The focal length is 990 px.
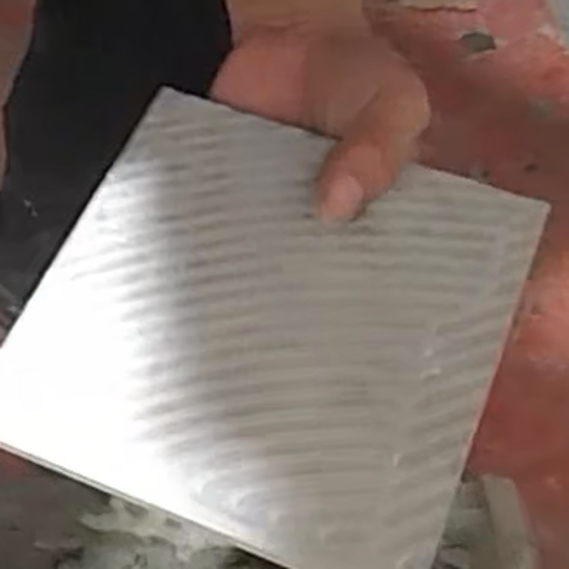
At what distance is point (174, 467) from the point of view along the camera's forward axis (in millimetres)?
295

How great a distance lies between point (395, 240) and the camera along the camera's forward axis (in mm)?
337

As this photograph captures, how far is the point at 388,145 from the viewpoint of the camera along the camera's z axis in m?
0.337

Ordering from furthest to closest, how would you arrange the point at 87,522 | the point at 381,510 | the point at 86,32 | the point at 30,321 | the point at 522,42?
the point at 522,42
the point at 87,522
the point at 86,32
the point at 30,321
the point at 381,510

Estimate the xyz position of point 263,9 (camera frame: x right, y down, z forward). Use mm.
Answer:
(-8, -107, 386)

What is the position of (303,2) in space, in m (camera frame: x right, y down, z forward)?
(0.007, -0.108, 0.382)

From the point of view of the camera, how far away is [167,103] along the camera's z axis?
0.369m

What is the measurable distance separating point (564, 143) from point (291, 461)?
0.846m

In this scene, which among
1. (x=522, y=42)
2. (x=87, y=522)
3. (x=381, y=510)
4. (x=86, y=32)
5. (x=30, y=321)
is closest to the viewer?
(x=381, y=510)

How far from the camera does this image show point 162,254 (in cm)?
33.2

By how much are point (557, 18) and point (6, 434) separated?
3.435 feet

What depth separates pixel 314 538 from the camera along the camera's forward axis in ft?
0.933

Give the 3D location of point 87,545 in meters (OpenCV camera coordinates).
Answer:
(-0.128, 0.169, 0.635)

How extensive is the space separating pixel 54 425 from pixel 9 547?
0.366m

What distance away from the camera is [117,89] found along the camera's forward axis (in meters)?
0.523

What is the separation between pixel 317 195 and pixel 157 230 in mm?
56

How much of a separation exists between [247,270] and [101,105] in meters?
0.232

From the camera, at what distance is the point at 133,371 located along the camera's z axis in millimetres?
312

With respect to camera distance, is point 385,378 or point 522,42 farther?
point 522,42

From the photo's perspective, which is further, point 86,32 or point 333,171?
point 86,32

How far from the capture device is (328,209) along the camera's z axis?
32.4 centimetres

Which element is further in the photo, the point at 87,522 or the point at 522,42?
the point at 522,42

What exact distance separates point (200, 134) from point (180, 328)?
80mm
